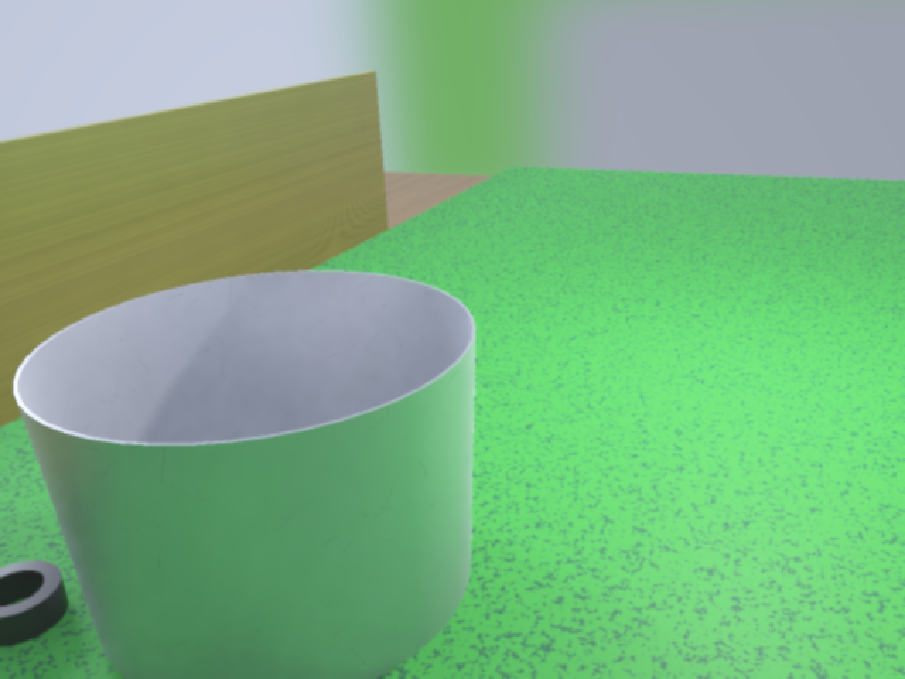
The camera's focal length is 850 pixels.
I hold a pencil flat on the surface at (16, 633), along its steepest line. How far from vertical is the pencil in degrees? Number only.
0
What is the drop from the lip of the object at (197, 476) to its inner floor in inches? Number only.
6
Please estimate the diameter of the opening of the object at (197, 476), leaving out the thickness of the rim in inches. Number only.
9
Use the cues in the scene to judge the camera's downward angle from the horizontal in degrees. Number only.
22
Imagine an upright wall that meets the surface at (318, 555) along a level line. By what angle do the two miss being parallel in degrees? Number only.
3
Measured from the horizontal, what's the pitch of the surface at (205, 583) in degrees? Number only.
87
